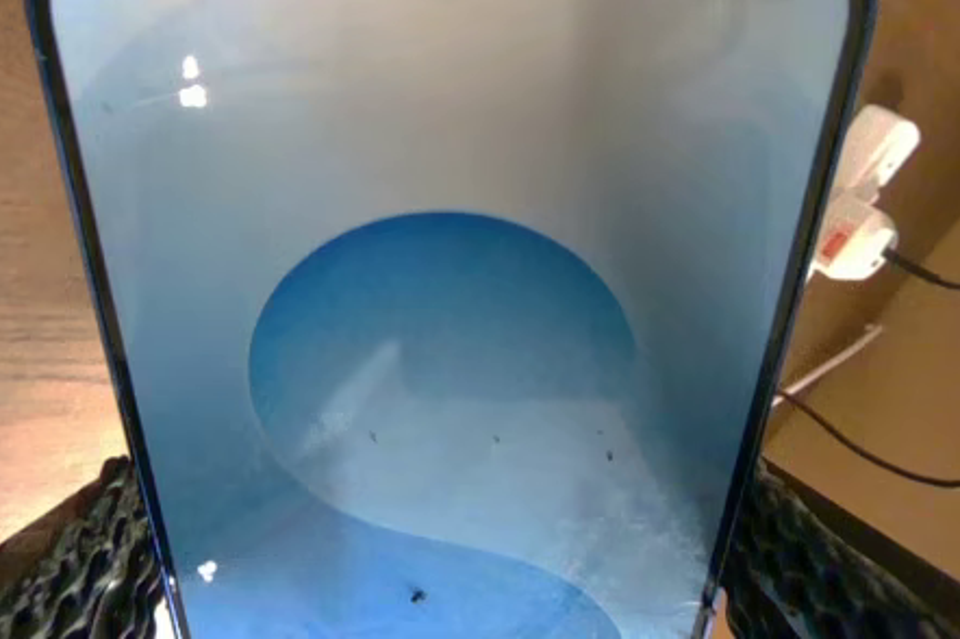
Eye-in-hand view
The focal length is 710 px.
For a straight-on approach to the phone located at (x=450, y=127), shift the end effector 0 cm right and 5 cm up.
